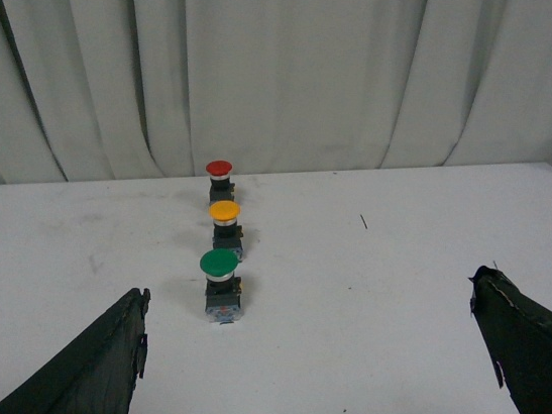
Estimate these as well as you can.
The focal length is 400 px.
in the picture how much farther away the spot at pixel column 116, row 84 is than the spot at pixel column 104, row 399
It's 50.3 centimeters farther away.

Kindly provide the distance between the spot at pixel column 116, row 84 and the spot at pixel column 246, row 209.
The distance is about 26.8 centimeters.

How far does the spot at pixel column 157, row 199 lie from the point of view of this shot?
Maybe 64.5 centimeters.

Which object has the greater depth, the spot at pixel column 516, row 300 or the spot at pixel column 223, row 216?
the spot at pixel column 223, row 216

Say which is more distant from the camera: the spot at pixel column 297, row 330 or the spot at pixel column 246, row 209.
It's the spot at pixel column 246, row 209.

